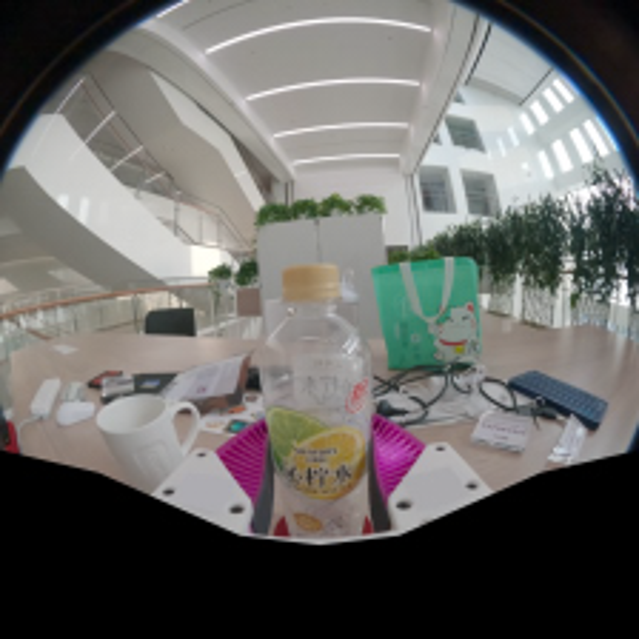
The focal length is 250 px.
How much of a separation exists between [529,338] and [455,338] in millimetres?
486

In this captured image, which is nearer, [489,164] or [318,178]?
[489,164]

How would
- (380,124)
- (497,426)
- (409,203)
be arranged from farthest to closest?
(409,203)
(380,124)
(497,426)

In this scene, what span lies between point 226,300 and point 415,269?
3274 mm

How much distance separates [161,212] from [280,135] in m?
4.342

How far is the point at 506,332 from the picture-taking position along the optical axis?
2.522ft

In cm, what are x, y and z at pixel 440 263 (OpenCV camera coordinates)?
(26.4, -11.9, 49.2)

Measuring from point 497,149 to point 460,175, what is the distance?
5.634 feet

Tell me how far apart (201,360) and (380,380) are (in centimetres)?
52.9

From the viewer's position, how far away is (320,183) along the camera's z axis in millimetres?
7767

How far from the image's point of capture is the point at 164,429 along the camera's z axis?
0.181 m

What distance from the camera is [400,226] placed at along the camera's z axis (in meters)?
7.374

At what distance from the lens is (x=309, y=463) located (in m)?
0.104

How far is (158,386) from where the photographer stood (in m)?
0.470

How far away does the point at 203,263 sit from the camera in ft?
16.593

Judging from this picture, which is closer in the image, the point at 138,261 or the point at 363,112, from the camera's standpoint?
the point at 138,261

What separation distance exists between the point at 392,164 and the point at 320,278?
9.193 metres

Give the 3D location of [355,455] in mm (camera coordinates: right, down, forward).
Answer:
(17, 67, 108)

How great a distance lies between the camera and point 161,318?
1.493 m

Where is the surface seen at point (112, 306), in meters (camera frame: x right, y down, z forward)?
(-3.504, -0.194, 3.103)

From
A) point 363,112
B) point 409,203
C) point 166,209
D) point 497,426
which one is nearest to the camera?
point 497,426

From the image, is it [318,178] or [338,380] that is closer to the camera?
[338,380]

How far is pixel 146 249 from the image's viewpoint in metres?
3.413
